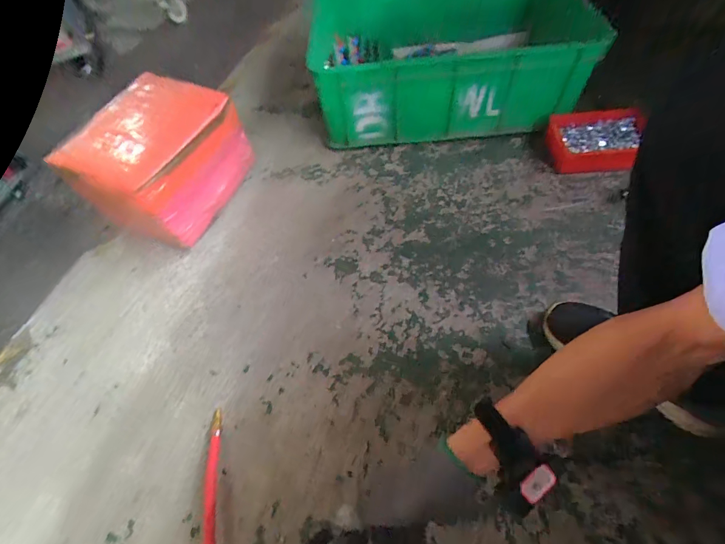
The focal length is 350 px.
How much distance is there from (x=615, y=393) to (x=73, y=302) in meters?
0.91

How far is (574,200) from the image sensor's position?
0.79 m

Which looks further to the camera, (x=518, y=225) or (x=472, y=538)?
(x=518, y=225)

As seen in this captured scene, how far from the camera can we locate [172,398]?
60.6cm

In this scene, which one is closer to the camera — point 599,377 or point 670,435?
point 599,377

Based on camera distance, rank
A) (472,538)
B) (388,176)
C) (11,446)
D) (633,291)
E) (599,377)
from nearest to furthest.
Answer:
1. (599,377)
2. (633,291)
3. (472,538)
4. (11,446)
5. (388,176)

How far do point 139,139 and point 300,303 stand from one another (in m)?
0.44

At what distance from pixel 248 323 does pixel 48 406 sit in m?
0.36

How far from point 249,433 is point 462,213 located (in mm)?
601

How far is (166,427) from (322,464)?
26.9 centimetres

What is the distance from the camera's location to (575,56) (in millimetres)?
762

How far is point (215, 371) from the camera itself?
2.050ft

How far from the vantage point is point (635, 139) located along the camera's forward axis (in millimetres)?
820

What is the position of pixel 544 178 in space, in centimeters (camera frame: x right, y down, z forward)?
(42.4, -21.8, 82.2)

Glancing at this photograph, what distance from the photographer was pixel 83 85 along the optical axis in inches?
46.11

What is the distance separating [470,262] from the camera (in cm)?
70.7

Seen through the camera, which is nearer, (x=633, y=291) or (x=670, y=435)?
(x=633, y=291)

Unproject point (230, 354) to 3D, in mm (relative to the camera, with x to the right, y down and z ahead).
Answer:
(-238, 150, 639)

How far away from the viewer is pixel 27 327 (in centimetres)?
70.3

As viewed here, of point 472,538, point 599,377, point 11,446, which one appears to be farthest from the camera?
point 11,446

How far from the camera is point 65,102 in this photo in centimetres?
117.7

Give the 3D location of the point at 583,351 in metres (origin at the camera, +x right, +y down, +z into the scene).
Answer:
(0.213, 0.076, 0.340)

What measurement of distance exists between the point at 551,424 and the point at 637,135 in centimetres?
82.4
